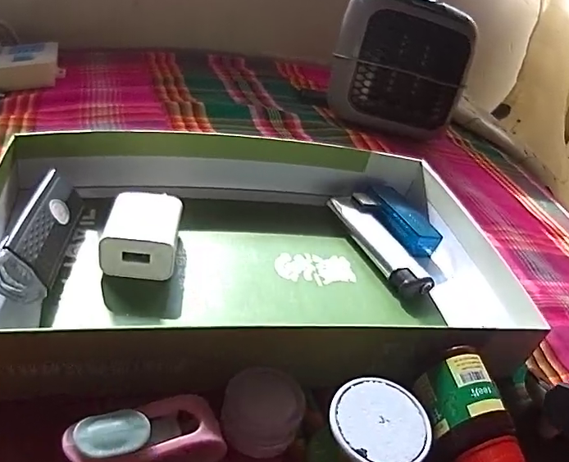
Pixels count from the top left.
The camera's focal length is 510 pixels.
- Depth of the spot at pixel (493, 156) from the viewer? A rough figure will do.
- 20 in.
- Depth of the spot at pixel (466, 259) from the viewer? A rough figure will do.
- 10 in.
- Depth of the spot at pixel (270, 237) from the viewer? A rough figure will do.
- 10 in.
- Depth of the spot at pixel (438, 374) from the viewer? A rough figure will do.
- 7 in.
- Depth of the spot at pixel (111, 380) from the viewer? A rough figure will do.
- 6 in.
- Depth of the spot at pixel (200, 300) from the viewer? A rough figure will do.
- 8 in.
